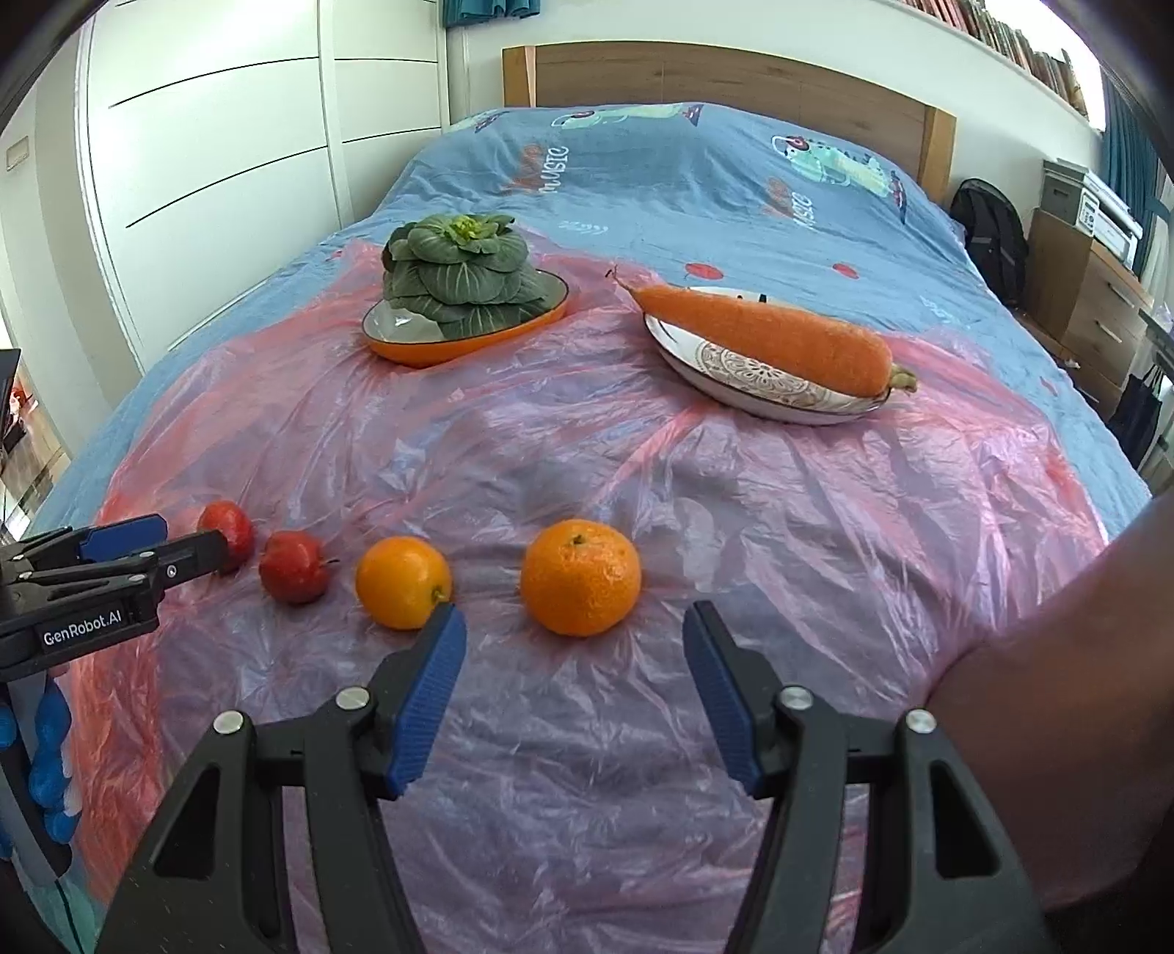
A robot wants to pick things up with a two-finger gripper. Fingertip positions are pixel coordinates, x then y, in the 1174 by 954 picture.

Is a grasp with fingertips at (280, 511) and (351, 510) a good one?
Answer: No

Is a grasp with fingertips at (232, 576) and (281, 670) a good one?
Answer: No

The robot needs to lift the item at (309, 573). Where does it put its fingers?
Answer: [[246, 595], [346, 539]]

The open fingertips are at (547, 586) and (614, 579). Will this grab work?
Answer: No

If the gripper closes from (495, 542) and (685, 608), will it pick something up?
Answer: Yes

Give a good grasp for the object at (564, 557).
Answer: [[495, 588], [666, 575]]

